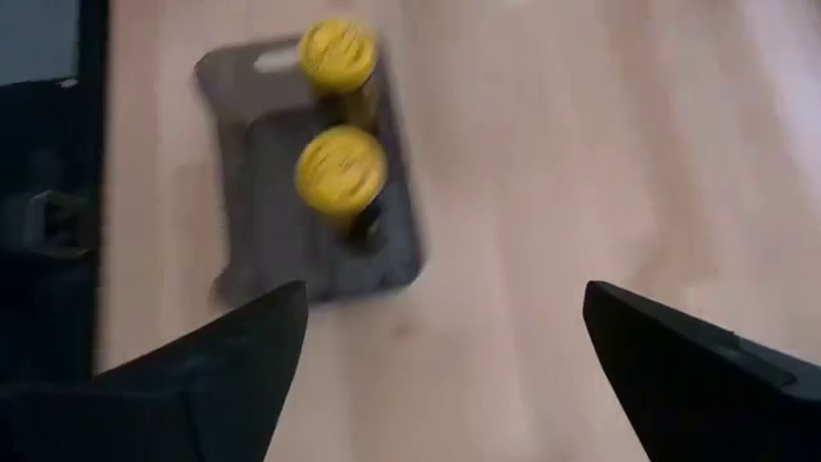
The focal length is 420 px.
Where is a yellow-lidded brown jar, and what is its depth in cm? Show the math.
Pixel: (338, 45)
Opposite edges: (304, 73), (371, 73)
Apparent span = 371 - 304 = 67 px
True span: about 4.2 cm
Distance = focal length * true span / apparent span = 420 * 4.2 / 67 = 26.3 cm
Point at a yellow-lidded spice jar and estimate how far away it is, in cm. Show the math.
Pixel: (340, 164)
Opposite edges: (295, 178), (380, 190)
Apparent span = sqrt((380 - 295)^2 + (190 - 178)^2) = 86 px
True span: about 5.0 cm
Distance = focal length * true span / apparent span = 420 * 5.0 / 86 = 24.4 cm
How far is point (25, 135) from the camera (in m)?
0.361
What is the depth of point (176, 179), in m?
0.359
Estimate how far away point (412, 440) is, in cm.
31.5
